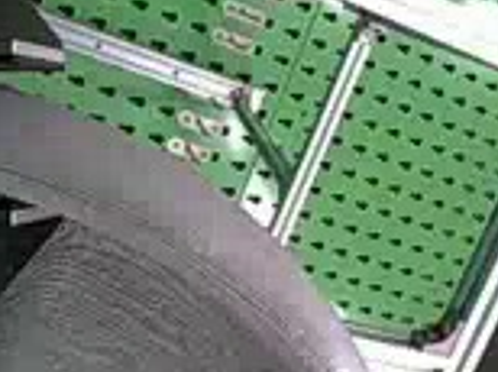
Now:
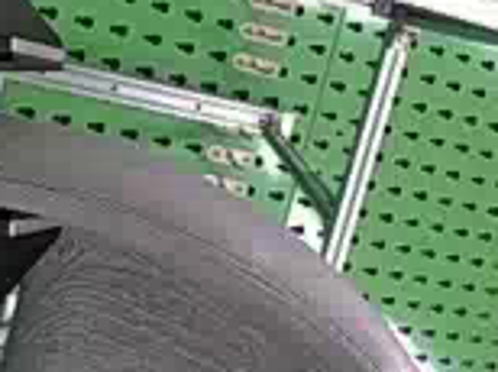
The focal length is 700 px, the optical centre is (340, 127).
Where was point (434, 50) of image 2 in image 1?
[401, 47]
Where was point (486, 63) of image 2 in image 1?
[447, 65]
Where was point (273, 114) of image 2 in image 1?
[244, 89]
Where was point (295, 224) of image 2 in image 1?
[253, 194]
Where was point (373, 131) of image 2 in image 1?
[332, 115]
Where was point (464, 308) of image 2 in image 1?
[399, 292]
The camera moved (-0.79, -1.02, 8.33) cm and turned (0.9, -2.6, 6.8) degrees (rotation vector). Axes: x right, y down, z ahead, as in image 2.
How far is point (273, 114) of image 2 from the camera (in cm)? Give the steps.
Match in image 1: (244, 89)
Lens distortion: small
Corrected for the turn = (244, 89) rotated by (-0.9, 2.6, -6.8) degrees = (273, 110)
Parallax in y = 110 - 114 = -4 px, too small to triangulate
Estimated depth ≈ 108.0 cm
